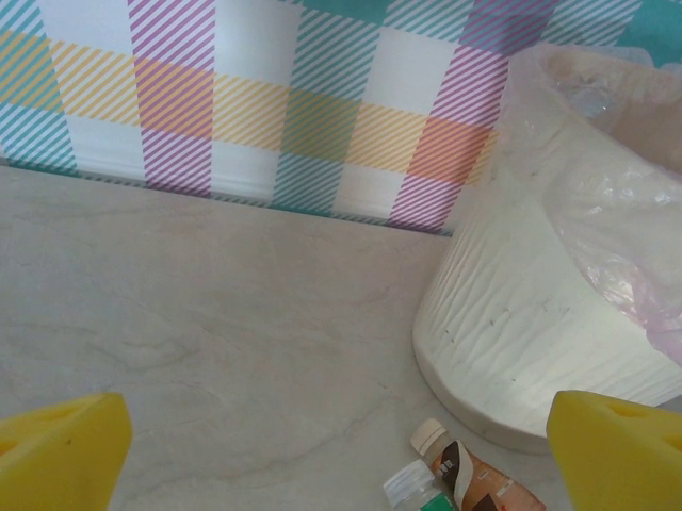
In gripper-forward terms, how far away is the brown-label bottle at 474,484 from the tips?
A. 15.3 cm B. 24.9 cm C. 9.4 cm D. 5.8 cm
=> A
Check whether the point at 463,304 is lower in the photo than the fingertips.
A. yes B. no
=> B
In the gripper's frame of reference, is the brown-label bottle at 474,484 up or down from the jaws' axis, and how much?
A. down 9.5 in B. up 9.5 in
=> A
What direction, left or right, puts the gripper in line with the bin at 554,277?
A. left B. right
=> B
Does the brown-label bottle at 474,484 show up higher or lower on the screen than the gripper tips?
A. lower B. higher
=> A
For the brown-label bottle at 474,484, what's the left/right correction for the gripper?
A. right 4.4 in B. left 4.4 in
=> A
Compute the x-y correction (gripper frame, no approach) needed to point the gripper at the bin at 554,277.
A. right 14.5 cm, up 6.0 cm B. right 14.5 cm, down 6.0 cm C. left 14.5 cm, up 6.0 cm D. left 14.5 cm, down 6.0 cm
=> B
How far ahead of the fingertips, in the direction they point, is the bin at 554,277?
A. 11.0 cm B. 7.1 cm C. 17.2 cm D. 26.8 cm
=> C
